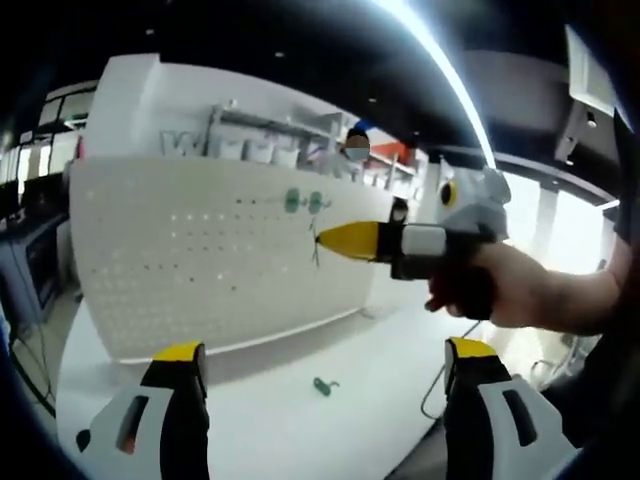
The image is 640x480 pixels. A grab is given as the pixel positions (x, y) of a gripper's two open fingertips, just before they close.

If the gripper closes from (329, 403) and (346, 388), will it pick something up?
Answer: No

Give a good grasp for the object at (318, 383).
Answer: [[312, 394], [329, 380]]

